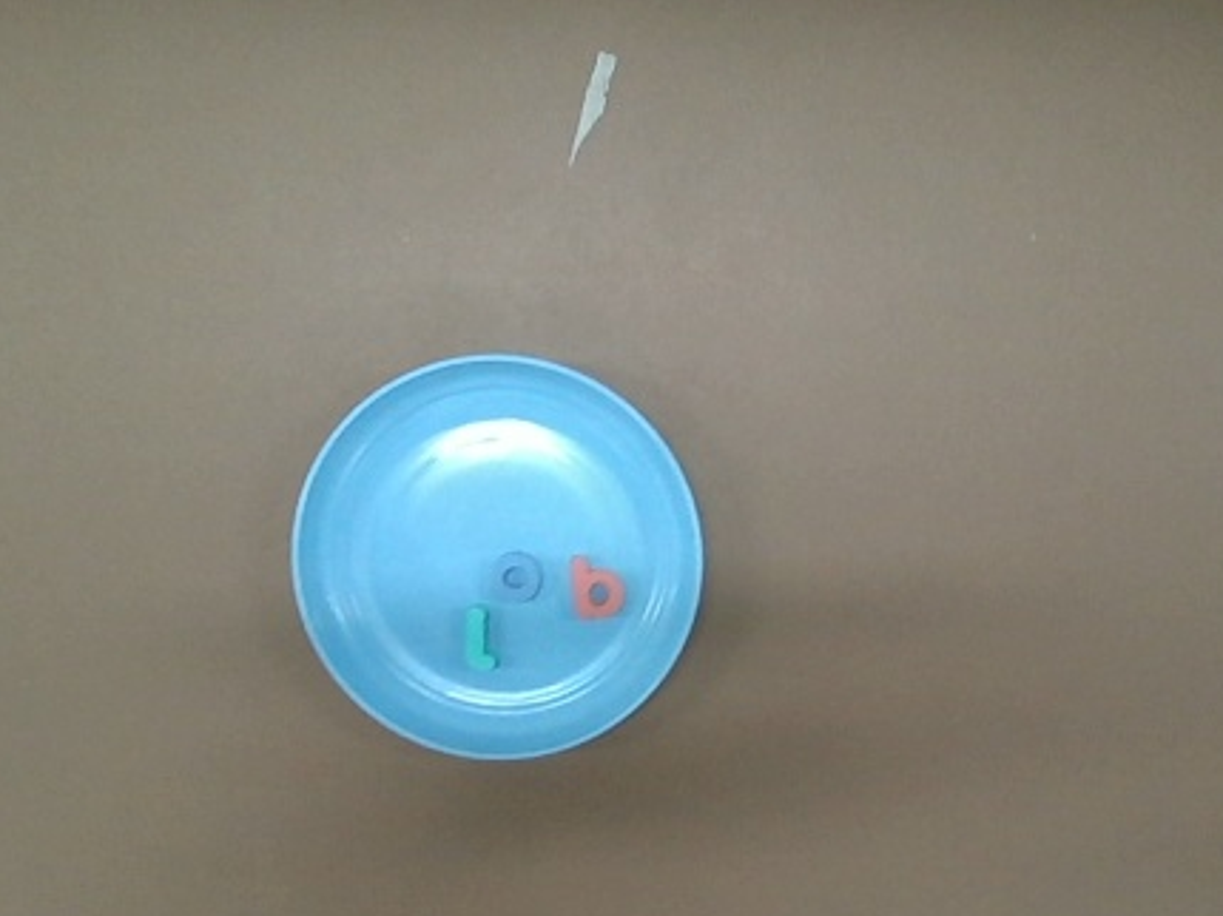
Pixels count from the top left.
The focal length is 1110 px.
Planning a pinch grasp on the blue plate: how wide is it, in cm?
19.7 cm
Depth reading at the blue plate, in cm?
55.3 cm
